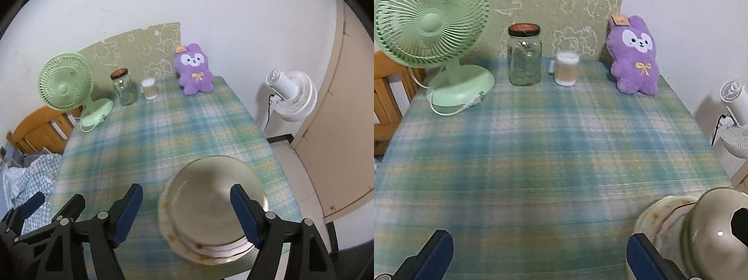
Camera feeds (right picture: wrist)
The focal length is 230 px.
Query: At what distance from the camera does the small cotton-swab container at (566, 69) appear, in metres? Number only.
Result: 0.50
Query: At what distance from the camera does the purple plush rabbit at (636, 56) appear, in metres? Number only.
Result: 0.48
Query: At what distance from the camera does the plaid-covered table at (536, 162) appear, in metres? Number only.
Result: 0.38
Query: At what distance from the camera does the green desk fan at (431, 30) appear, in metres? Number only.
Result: 0.30
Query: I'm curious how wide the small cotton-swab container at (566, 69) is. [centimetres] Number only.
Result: 6
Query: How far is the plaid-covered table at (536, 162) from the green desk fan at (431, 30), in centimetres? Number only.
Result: 29
